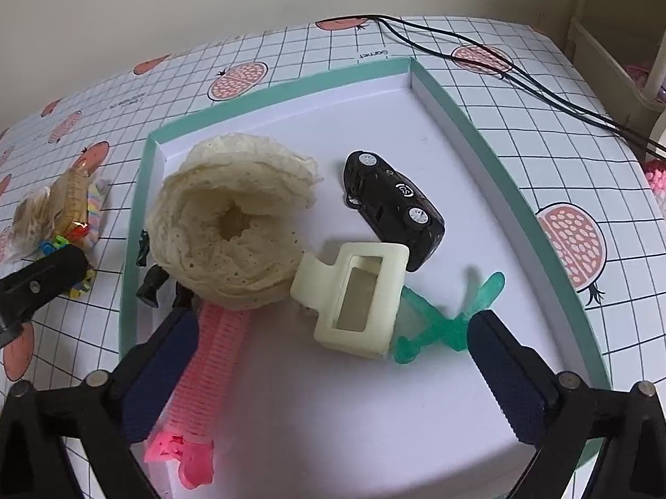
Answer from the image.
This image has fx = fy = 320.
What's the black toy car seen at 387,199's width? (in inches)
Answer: I'd say 1.4 inches.
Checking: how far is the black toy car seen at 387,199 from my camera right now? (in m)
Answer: 0.165 metres from the camera.
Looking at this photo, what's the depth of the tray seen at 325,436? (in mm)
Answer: Roughly 130 millimetres from the viewpoint.
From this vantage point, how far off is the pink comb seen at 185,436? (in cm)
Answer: 11.5 centimetres, roughly.
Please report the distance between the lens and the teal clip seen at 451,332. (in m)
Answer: 0.140 metres, roughly.
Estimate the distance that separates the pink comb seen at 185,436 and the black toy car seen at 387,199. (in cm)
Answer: They're about 15.7 centimetres apart.
